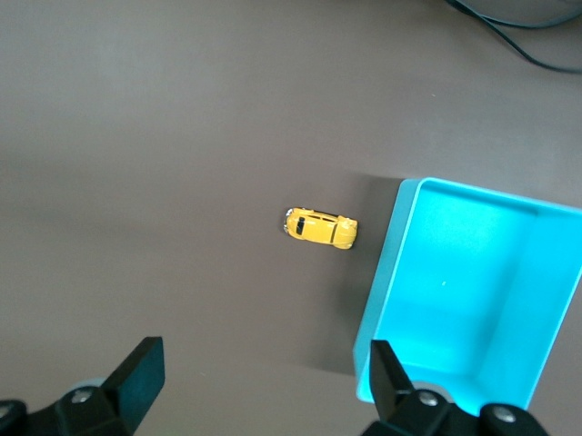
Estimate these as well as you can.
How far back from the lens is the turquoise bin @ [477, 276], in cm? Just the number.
55.9
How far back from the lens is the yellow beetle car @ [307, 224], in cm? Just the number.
51.2
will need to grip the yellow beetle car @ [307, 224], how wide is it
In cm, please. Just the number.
4.4
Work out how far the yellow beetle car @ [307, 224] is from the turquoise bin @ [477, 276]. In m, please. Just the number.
0.290
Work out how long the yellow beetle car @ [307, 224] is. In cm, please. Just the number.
10.9
